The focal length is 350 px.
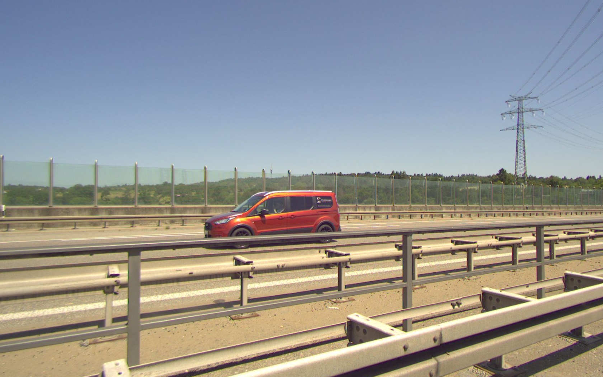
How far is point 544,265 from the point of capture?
21.5 ft

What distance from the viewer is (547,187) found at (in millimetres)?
42740

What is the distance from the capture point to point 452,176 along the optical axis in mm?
34255

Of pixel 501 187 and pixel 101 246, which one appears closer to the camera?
pixel 101 246

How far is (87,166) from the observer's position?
20.1 metres

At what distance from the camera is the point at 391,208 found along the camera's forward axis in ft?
94.4

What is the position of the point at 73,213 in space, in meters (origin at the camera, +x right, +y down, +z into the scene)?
(-11.61, 1.23, 18.61)

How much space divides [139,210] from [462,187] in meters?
29.6

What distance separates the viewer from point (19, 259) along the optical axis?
29.1ft

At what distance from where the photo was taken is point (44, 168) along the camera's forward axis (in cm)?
1912

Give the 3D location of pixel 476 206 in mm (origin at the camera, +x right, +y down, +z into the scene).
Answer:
(18244, 1814, 35847)

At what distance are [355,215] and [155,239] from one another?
7439 millimetres

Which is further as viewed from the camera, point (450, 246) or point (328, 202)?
point (328, 202)

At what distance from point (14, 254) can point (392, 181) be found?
26016mm

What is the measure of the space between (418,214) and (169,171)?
20.6 m

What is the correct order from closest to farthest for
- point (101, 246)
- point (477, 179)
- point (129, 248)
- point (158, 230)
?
point (129, 248), point (101, 246), point (158, 230), point (477, 179)

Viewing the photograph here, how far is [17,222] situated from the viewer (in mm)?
18548

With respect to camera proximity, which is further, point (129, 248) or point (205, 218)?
point (205, 218)

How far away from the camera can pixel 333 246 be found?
1072 cm

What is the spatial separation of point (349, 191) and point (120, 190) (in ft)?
47.1

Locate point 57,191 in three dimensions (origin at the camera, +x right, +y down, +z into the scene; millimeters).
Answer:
(-12939, 161, 19418)

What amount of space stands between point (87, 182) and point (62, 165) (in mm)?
1458

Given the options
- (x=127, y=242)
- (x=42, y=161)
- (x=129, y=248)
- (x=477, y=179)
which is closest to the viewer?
(x=129, y=248)
